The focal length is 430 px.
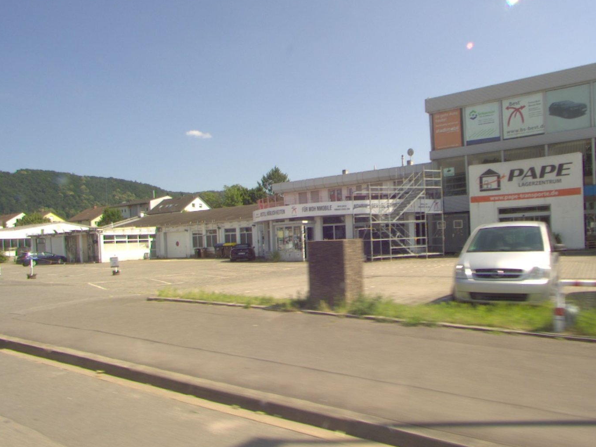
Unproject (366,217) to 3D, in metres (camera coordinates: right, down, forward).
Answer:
(4.46, -0.40, 27.88)

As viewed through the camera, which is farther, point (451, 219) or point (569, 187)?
point (451, 219)

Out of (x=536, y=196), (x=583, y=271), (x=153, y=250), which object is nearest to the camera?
(x=583, y=271)

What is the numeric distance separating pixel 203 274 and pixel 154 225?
35.8 m

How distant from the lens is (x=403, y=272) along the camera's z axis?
18.3 meters

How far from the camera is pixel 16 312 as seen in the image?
9503mm

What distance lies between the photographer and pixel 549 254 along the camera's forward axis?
692 cm

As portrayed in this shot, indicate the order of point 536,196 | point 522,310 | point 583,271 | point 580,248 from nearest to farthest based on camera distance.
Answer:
1. point 522,310
2. point 583,271
3. point 580,248
4. point 536,196

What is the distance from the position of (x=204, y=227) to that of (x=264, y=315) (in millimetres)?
42613

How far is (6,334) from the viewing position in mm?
7502

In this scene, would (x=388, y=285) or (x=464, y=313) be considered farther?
(x=388, y=285)

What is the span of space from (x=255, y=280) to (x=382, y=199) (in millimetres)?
15067

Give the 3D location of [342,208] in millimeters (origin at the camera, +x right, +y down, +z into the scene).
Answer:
(3011, -926, 28832)

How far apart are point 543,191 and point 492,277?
22323 millimetres

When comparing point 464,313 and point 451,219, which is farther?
point 451,219

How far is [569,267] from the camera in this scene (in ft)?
55.3

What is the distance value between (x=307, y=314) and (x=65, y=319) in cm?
467

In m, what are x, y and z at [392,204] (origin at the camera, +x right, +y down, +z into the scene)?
(6.00, -1.16, 26.86)

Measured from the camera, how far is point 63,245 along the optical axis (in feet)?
172

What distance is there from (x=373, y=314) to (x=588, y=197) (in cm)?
2533

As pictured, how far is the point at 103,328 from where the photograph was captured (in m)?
7.27

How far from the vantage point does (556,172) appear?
25.3 m

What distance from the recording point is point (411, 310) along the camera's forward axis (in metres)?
7.08
